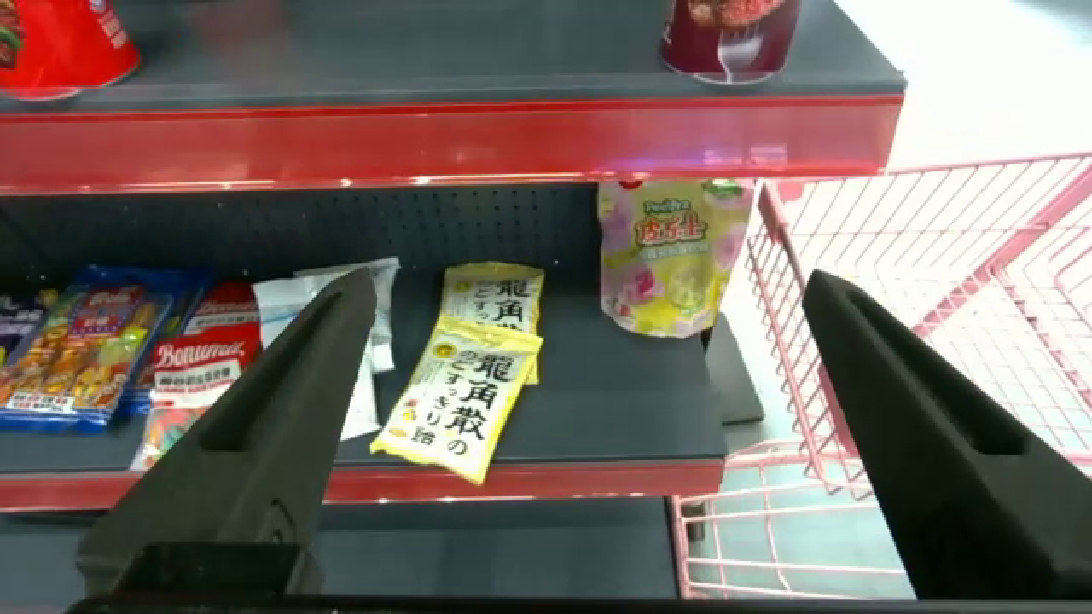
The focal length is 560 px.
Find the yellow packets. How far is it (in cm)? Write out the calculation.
Position in the image: (470, 384)
Endpoints: (411, 375), (507, 416)
Size in pixels = sqrt((507 - 411)^2 + (416 - 375)^2) = 104 px
Physical size: about 12.4 cm
Distance from the camera = focal length * physical size / size in pixels = 560 * 12.4 / 104 = 66.8 cm
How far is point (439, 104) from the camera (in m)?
0.283
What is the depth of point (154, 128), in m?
0.288
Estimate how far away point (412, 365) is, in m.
0.681
